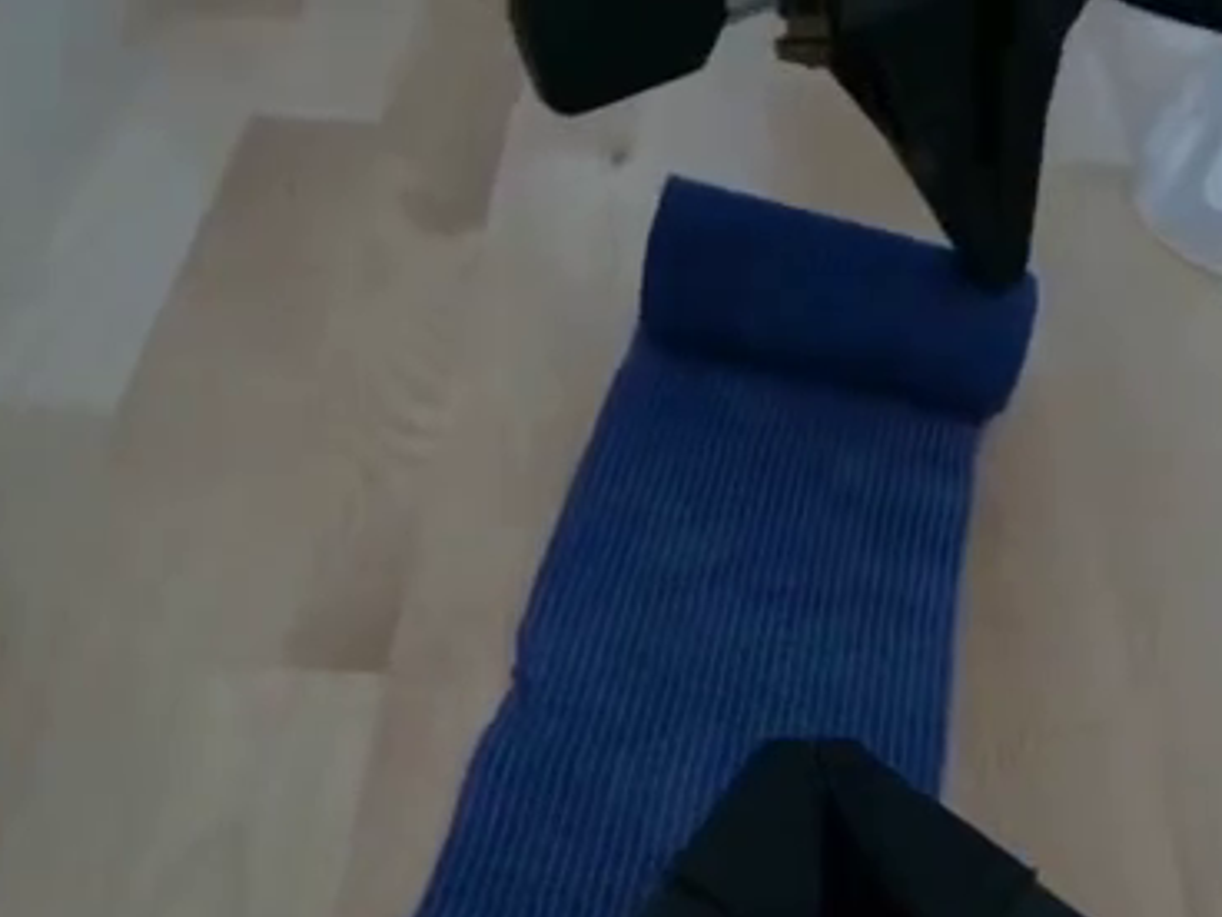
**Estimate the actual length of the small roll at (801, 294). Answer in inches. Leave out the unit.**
4.1

